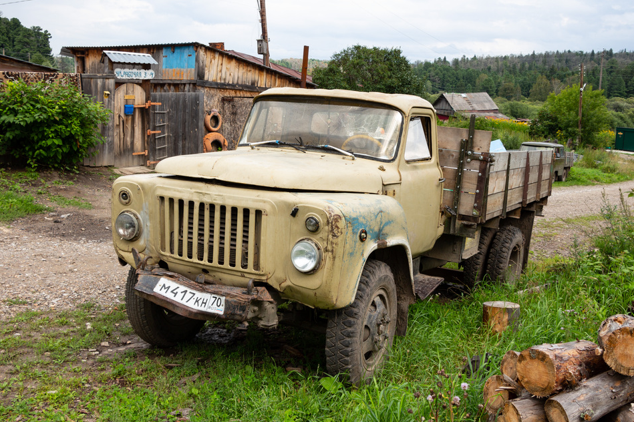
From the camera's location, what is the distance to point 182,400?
3549 millimetres

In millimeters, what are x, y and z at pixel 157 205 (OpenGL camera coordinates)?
(-1109, 36, -3782)

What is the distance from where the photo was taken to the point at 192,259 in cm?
366

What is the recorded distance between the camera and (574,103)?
113 feet

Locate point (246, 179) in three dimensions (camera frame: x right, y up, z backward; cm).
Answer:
(-47, 21, -357)

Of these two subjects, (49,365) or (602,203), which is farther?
(602,203)

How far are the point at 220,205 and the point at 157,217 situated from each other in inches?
21.7

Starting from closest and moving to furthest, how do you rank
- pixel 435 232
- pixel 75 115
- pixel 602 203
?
pixel 435 232 → pixel 75 115 → pixel 602 203

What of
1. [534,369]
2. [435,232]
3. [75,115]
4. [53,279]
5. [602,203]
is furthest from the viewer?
[602,203]

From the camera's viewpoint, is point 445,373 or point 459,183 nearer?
point 445,373

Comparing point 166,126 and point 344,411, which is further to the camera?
point 166,126

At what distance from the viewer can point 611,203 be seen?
15.3 metres

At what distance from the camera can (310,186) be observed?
12.0 feet

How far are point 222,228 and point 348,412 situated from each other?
140cm

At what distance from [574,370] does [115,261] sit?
5.58 meters

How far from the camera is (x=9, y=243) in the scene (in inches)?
287

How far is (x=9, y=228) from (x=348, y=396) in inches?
260

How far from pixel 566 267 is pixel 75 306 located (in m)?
5.39

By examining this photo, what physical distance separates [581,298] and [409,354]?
2050mm

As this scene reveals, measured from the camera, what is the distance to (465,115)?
1609 inches

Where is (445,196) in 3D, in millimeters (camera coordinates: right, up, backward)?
(1247, 141, -5281)

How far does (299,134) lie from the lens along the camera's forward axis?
462 cm

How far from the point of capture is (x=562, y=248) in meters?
9.13
